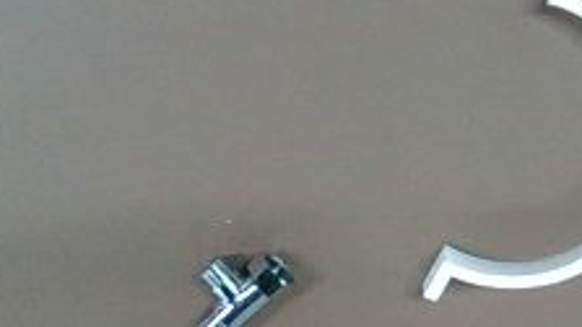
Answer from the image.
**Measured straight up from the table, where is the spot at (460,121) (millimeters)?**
approximately 0 millimeters

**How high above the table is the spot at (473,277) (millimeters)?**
approximately 18 millimeters

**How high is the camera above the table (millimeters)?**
approximately 542 millimeters

